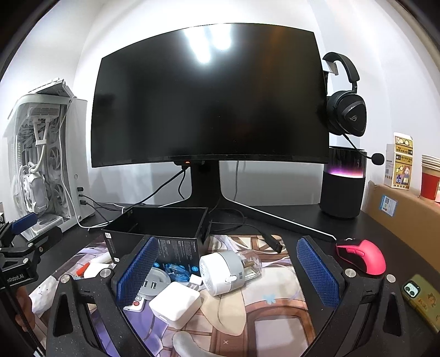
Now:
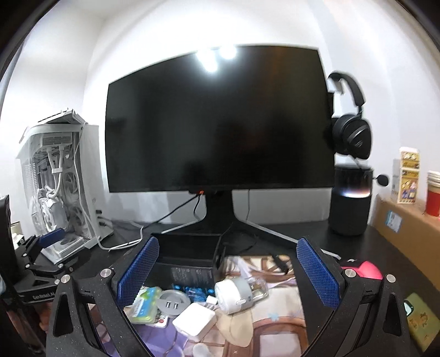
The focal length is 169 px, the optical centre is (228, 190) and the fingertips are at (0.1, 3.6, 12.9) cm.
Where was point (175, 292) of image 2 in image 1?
[154, 270]
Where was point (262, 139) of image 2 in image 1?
[254, 111]
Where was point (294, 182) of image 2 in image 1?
[286, 155]
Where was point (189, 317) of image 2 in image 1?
[169, 299]
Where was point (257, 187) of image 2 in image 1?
[248, 159]
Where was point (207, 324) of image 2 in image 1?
[190, 308]
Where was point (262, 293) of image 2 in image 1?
[254, 271]
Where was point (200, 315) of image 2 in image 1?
[182, 296]
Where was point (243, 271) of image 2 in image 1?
[231, 248]
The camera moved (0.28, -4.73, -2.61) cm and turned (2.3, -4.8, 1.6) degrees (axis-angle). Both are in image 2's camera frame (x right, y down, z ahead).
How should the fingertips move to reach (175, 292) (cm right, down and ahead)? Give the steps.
In image 1: (154, 270)
Lens distortion: too large to triangulate
Estimated depth ≈ 24.8 cm
Right of the camera ≈ -9.2 cm
Down from the camera ≈ 18.0 cm
From the fingertips = (right, down, depth) - fingertips = (-9.2, 18.0, 24.8) - (0.1, 3.6, 12.9) = (-9.3, 14.4, 11.9) cm
Would closing now pinch that exact spot? no
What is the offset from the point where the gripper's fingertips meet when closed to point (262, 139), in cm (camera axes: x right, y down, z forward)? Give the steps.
In image 1: (254, 111)
Lens distortion: too large to triangulate
Estimated depth ≈ 33.5 cm
Right of the camera ≈ 7.2 cm
Down from the camera ≈ -10.4 cm
From the fingertips = (right, down, depth) - fingertips = (7.2, -10.4, 33.5) - (0.1, 3.6, 12.9) = (7.1, -14.0, 20.6) cm
Would closing now pinch that exact spot? no
